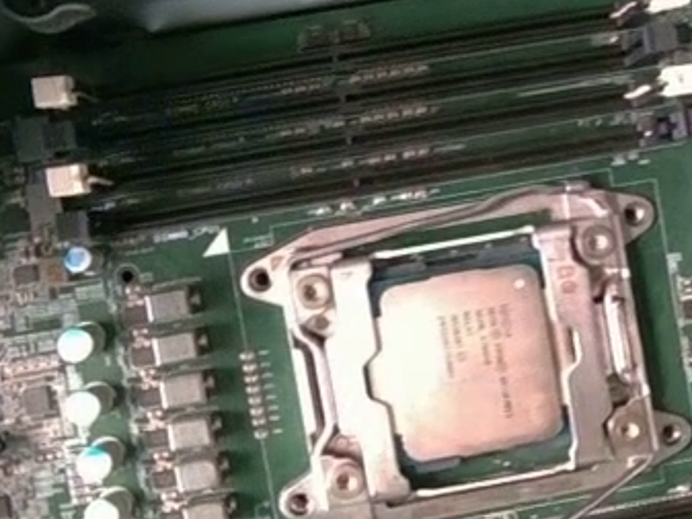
10 inches: is the silvery cpu cover at <610, 327> farther than that from the camera?
No.

Tell me the distance between the camera and the spot at pixel <364, 300>.
7.7 inches.

Estimate depth: the spot at pixel <633, 189>.
7.8 inches.

What's the range from the camera to the spot at pixel <656, 202>?
7.8 inches.

